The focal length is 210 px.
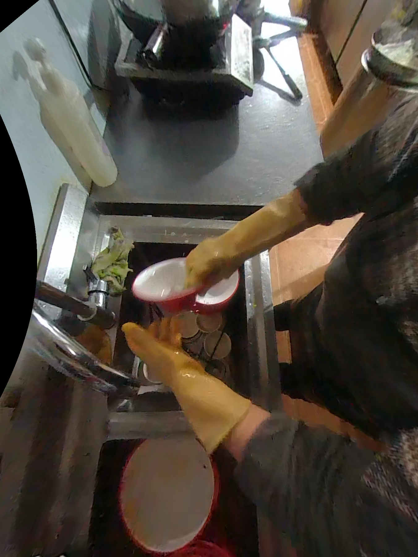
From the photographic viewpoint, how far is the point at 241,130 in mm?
683

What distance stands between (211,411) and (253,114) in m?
0.869

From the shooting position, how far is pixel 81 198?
1.628 feet

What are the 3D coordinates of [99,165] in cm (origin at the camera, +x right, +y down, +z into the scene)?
(-29.3, -30.1, 55.3)

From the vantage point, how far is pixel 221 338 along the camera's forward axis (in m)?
0.671

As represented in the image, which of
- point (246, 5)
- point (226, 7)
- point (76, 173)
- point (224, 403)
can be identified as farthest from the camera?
point (246, 5)

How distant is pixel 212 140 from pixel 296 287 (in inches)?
35.84

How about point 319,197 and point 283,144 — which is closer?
point 319,197

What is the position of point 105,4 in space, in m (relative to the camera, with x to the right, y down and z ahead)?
(-0.333, -0.884, 0.669)

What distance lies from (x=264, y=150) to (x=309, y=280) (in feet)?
2.726

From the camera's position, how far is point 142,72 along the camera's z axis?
62.9cm

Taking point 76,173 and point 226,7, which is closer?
point 76,173

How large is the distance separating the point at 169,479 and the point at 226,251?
23.03 inches

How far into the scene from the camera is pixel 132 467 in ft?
1.696

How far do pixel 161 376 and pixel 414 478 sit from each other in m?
0.312

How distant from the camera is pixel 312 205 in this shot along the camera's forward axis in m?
0.359

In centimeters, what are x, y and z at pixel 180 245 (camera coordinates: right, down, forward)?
(-8.0, -9.0, 57.3)

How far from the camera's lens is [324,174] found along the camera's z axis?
34.8 centimetres

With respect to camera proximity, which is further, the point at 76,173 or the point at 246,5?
the point at 246,5

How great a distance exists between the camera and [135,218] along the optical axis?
0.571 m

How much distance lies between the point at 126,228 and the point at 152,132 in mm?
562

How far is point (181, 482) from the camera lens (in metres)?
0.520

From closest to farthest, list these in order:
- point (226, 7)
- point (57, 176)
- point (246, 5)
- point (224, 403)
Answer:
point (224, 403) < point (57, 176) < point (226, 7) < point (246, 5)
